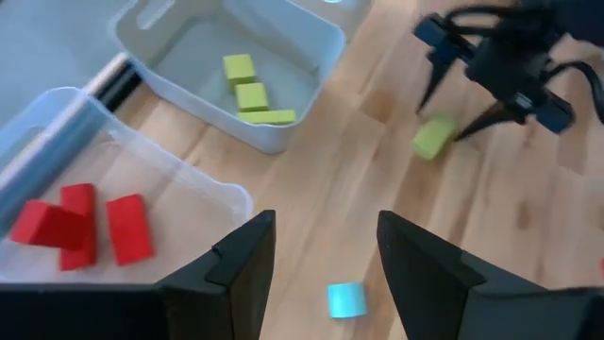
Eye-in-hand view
With pixel x growing to the right, is the red bar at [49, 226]'s x-coordinate larger or smaller than the gripper's in the camera image?
Smaller.
From the camera's view, is the claim 'the small teal block at [346, 302] is not left of the red bar' mistaken?
No.
From this camera angle, which side of the small teal block at [346, 302] should you avoid searching to find the red block at [126, 216]: right or left?
Right.
If a vertical line through the gripper splits the frame and I delete the piece lacking the red block at [126, 216], is it the left or right piece that gets deleted?
Right.
